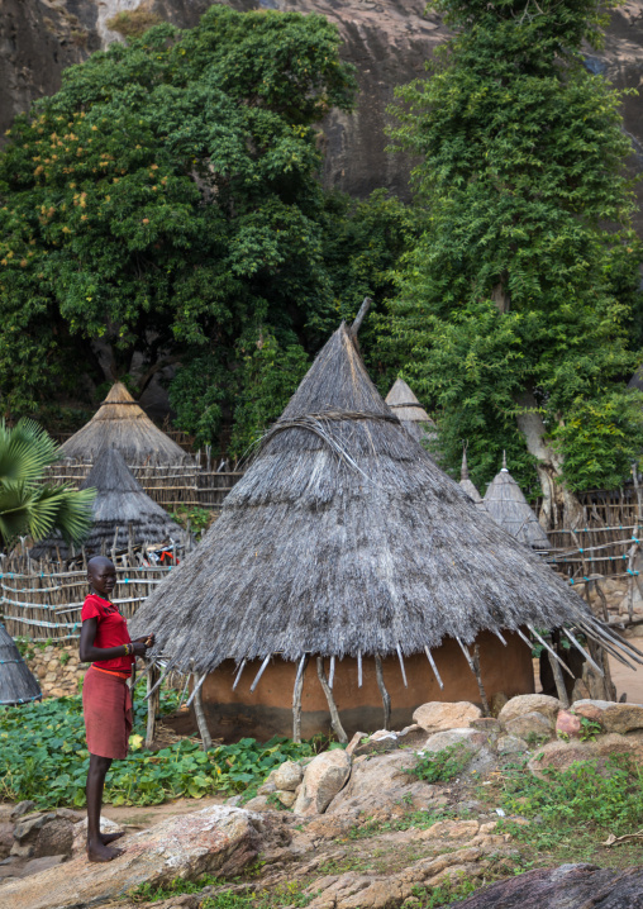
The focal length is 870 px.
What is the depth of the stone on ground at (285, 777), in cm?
580.9
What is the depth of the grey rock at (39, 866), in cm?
502.3
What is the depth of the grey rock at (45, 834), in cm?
538.3
